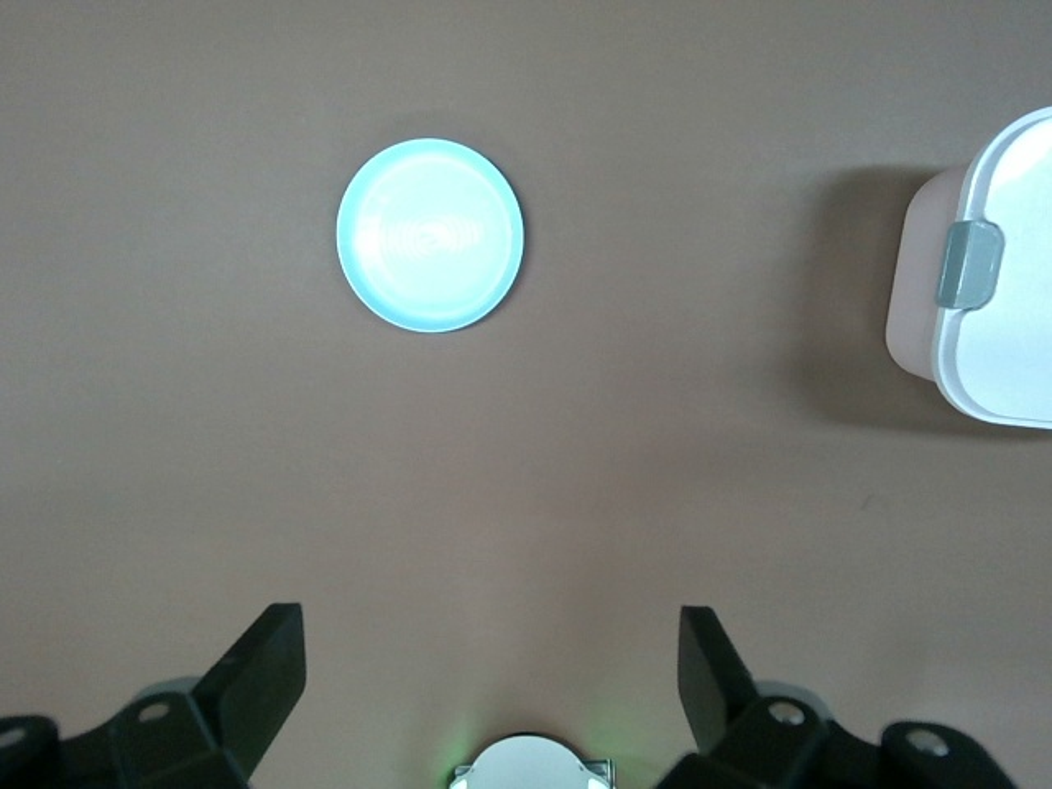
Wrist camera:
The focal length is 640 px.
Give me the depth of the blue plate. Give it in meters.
0.631

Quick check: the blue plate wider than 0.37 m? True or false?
false

